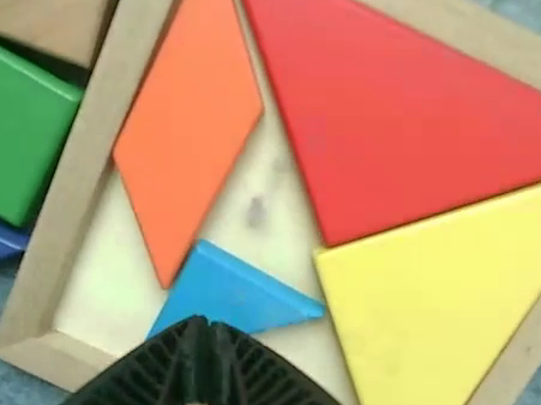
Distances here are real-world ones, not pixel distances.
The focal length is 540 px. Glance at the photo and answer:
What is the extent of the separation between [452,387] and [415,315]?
20mm

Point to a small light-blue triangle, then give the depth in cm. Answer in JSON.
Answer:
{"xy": [230, 291], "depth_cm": 12.1}

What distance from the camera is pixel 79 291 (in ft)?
0.423

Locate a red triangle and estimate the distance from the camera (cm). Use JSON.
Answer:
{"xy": [386, 98], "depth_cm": 11.3}

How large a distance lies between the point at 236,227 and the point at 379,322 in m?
0.039

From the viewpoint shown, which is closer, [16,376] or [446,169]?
[446,169]

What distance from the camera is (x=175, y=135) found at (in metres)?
0.115

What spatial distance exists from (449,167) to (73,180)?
0.081 m

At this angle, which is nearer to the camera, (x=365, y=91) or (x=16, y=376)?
(x=365, y=91)

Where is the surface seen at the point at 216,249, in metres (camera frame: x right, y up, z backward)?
(-0.012, -0.011, -0.123)

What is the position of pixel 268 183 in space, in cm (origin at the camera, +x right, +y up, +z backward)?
(-0.1, 0.4, -12.3)

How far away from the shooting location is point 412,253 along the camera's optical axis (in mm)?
120

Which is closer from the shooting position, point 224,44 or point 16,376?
point 224,44

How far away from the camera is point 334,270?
0.395 feet

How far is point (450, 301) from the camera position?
4.80 inches

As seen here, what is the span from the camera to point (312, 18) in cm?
11.0

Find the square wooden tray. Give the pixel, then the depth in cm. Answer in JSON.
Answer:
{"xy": [103, 169], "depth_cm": 11.8}

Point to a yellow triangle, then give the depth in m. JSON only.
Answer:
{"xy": [442, 302], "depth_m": 0.122}

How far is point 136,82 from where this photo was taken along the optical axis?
11.3 centimetres

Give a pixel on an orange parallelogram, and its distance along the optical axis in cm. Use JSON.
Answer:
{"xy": [188, 112], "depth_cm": 11.4}

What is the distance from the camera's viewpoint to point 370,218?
0.118 meters
